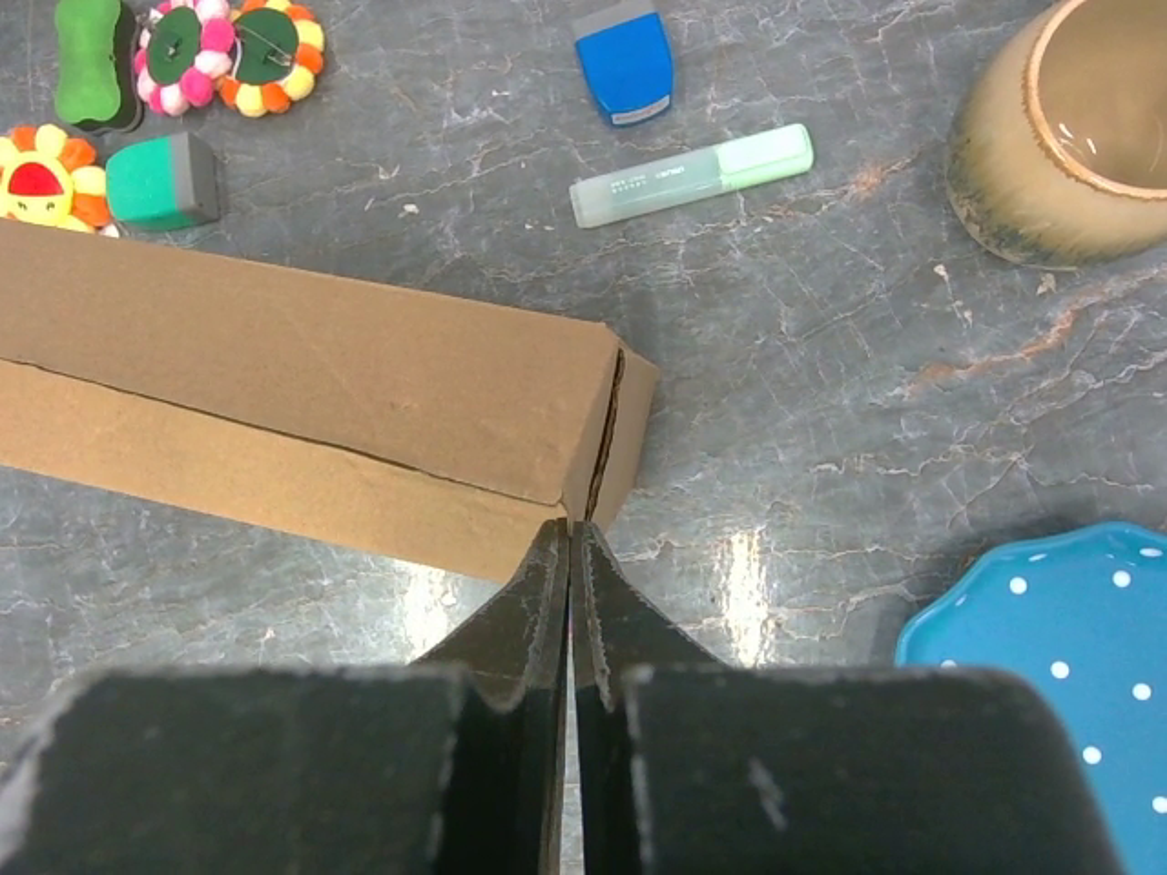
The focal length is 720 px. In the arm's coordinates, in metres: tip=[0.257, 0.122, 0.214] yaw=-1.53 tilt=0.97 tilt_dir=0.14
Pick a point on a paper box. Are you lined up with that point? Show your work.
Paper box: at (403, 423)
Spot straight below the gripper: (633, 520)
Error right in the image ~ -0.042 m
Error up in the image ~ 0.027 m
Image right, in the arm's axes = (cos(yaw), sin(yaw)) = (cos(-1.53), sin(-1.53)) = (0.041, -0.999)
Image up, in the arm's axes = (-sin(yaw), cos(yaw)) = (0.999, 0.041)
Move = error right * image right + error up * image up = -0.042 * (0.041, -0.999) + 0.027 * (0.999, 0.041) = (0.025, 0.043) m
Target = tip + move = (0.257, 0.122) + (0.025, 0.043) = (0.282, 0.165) m
Distance to move = sqrt(0.025**2 + 0.043**2) = 0.050 m
Lined up (within 0.02 m)? 0.050 >= 0.02, so no
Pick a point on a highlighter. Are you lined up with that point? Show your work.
Highlighter: at (779, 154)
Spot straight below the gripper: (633, 520)
Error right in the image ~ 0.073 m
Error up in the image ~ 0.172 m
Image right, in the arm's axes = (cos(yaw), sin(yaw)) = (cos(-1.53), sin(-1.53)) = (0.041, -0.999)
Image up, in the arm's axes = (-sin(yaw), cos(yaw)) = (0.999, 0.041)
Move = error right * image right + error up * image up = 0.073 * (0.041, -0.999) + 0.172 * (0.999, 0.041) = (0.175, -0.066) m
Target = tip + move = (0.257, 0.122) + (0.175, -0.066) = (0.432, 0.056) m
Distance to move = sqrt(0.175**2 + (-0.066)**2) = 0.187 m
Lined up (within 0.02 m)? 0.187 >= 0.02, so no
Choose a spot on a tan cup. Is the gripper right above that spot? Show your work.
Tan cup: at (1054, 172)
Spot straight below the gripper: (633, 520)
Error right in the image ~ 0.159 m
Error up in the image ~ 0.126 m
Image right, in the arm's axes = (cos(yaw), sin(yaw)) = (cos(-1.53), sin(-1.53)) = (0.041, -0.999)
Image up, in the arm's axes = (-sin(yaw), cos(yaw)) = (0.999, 0.041)
Move = error right * image right + error up * image up = 0.159 * (0.041, -0.999) + 0.126 * (0.999, 0.041) = (0.132, -0.154) m
Target = tip + move = (0.257, 0.122) + (0.132, -0.154) = (0.389, -0.032) m
Distance to move = sqrt(0.132**2 + (-0.154)**2) = 0.203 m
Lined up (within 0.02 m)? 0.203 >= 0.02, so no
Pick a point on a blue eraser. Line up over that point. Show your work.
Blue eraser: at (622, 41)
Spot straight below the gripper: (633, 520)
Error right in the image ~ -0.001 m
Error up in the image ~ 0.231 m
Image right, in the arm's axes = (cos(yaw), sin(yaw)) = (cos(-1.53), sin(-1.53)) = (0.041, -0.999)
Image up, in the arm's axes = (-sin(yaw), cos(yaw)) = (0.999, 0.041)
Move = error right * image right + error up * image up = -0.001 * (0.041, -0.999) + 0.231 * (0.999, 0.041) = (0.231, 0.010) m
Target = tip + move = (0.257, 0.122) + (0.231, 0.010) = (0.488, 0.132) m
Distance to move = sqrt(0.231**2 + 0.010**2) = 0.231 m
Lined up to begin with (within 0.02 m)? 0.231 >= 0.02, so no
